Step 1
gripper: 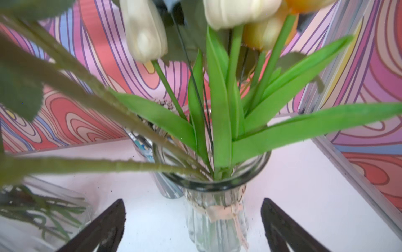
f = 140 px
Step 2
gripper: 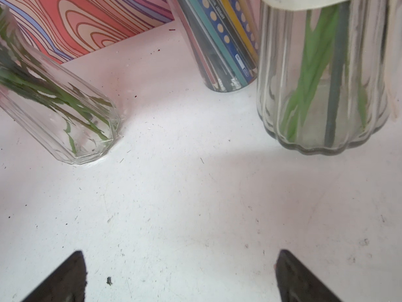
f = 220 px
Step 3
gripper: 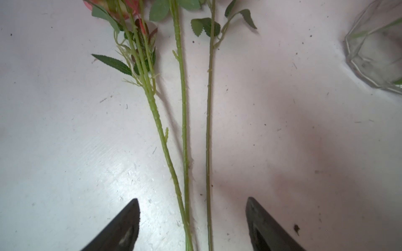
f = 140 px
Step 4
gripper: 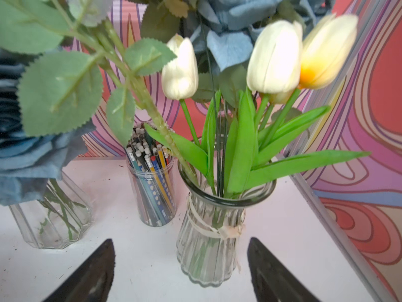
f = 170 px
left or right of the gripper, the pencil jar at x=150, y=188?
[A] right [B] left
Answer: [B] left
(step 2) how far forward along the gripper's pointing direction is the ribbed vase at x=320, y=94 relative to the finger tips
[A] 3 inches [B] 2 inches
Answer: [A] 3 inches
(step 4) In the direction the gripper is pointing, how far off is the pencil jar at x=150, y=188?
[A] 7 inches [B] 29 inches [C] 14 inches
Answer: [A] 7 inches
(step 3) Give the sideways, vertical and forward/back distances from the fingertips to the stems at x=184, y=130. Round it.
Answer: 0 inches left; 0 inches up; 3 inches forward.
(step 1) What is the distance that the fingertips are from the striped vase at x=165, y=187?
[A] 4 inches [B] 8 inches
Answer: [B] 8 inches
